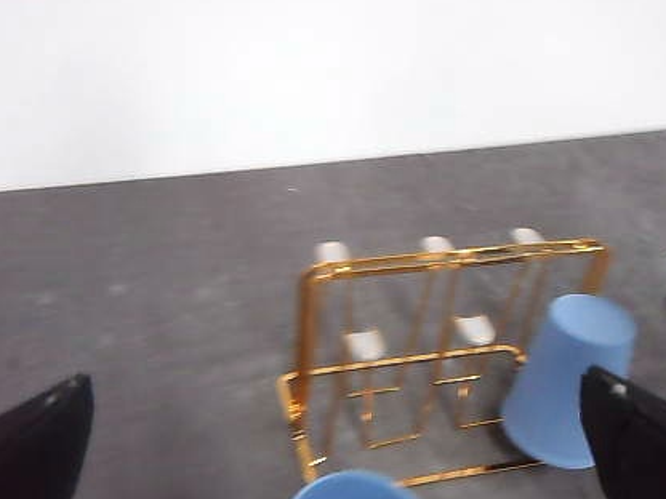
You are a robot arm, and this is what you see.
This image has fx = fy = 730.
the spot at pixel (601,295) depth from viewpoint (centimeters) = 75.8
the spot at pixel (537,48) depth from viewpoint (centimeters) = 92.3
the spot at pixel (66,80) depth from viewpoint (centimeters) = 77.0
